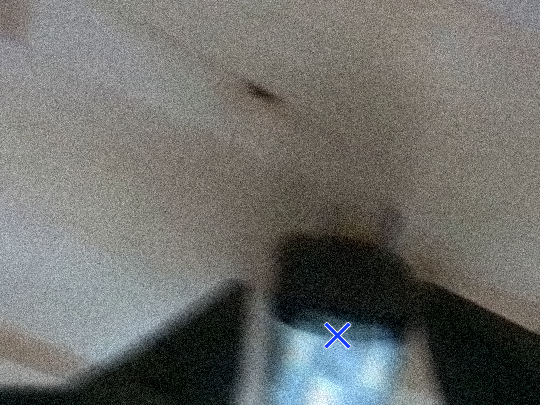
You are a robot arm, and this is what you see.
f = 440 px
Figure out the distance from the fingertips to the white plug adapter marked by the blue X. The white plug adapter marked by the blue X is 2.0 centimetres away.
